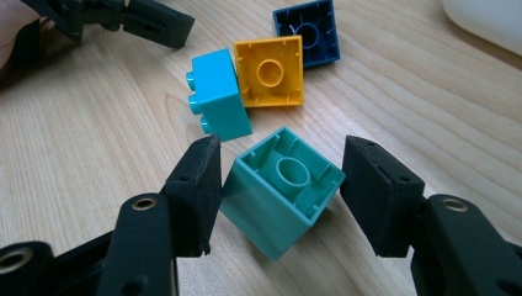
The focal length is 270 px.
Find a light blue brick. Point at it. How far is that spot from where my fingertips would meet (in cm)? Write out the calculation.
Where the fingertips would meet: at (281, 168), depth ≈ 11.2 cm
Light blue brick: at (218, 91), depth ≈ 11.7 cm
Forward = object depth - fingertip depth = 11.7 - 11.2 = 0.5 cm
Right of the fingertips ≈ -2.7 cm
Down from the fingertips ≈ -3.3 cm
Distance = √(forward² + right² + down²) = √(0.5² + (-2.7)² + (-3.3)²) = 4.3 cm
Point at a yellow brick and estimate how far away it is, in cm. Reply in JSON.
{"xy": [270, 70], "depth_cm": 13.2}
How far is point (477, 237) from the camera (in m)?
0.06
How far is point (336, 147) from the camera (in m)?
0.13
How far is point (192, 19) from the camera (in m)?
0.17
